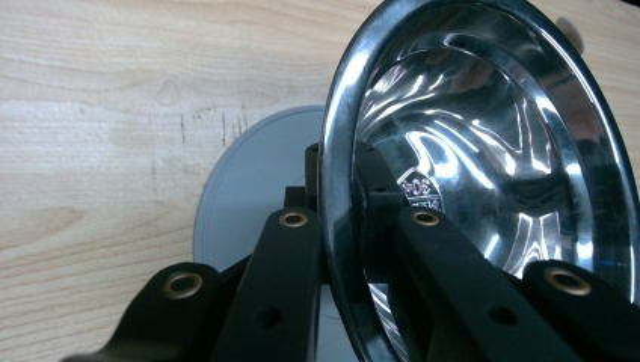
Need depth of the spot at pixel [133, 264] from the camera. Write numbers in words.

one hundred forty-two millimetres

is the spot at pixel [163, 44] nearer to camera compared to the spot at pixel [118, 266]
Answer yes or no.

no

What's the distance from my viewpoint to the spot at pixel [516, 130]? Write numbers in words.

one hundred fifty-six millimetres

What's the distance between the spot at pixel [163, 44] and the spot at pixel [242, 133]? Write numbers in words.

sixty-three millimetres

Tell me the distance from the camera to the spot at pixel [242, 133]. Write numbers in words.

one hundred seventy-five millimetres

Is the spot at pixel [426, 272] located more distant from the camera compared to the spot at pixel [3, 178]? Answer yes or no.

no

